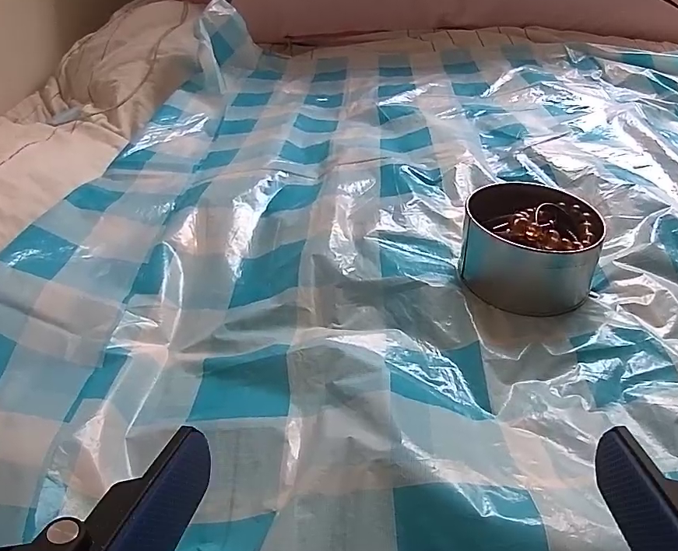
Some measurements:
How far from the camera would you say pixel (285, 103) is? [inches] I'd say 26.9 in.
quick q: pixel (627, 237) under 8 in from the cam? no
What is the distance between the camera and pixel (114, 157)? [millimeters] 504 mm, roughly.
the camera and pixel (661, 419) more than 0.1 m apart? yes
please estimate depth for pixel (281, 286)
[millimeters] 329 mm or so.
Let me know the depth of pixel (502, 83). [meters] Roughly 0.655 m.
